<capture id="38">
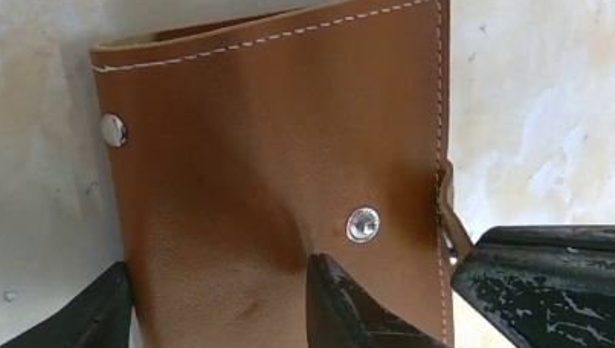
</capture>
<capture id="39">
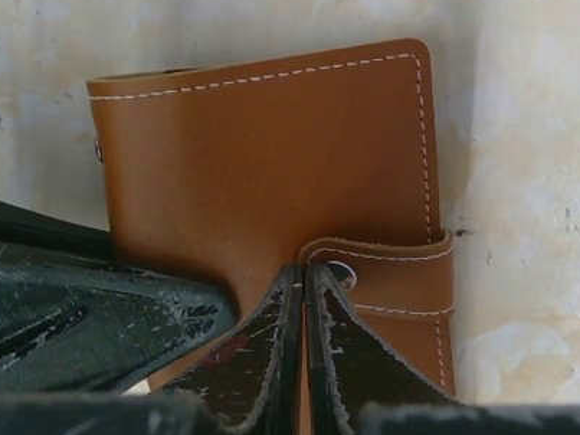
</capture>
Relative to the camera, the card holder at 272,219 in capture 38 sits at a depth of fifteen centimetres.
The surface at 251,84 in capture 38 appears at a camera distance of thirteen centimetres.
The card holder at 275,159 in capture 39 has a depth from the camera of fourteen centimetres.
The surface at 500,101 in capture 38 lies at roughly twenty-one centimetres from the camera.
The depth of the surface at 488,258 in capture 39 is sixteen centimetres.
